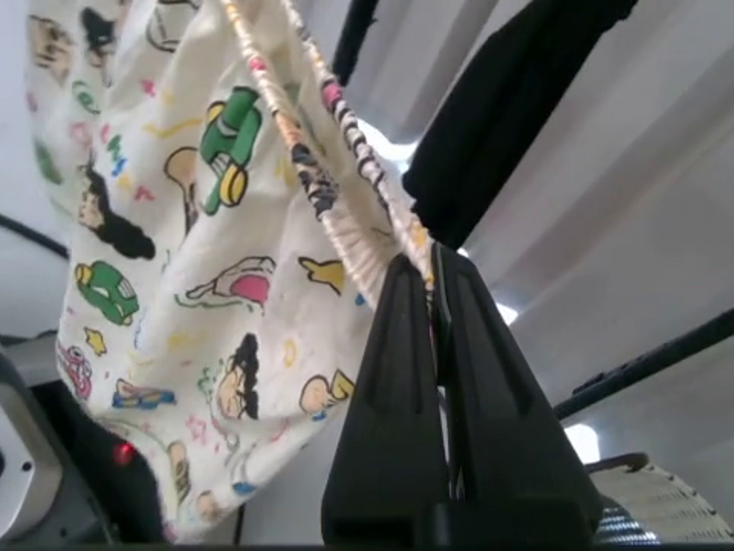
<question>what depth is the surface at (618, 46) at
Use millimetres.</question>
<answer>924 mm</answer>
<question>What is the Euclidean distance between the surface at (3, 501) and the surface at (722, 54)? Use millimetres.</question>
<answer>1112 mm</answer>
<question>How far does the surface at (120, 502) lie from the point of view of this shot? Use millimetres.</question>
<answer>670 mm</answer>
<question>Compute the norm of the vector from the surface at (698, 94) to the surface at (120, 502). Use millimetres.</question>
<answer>1113 mm</answer>
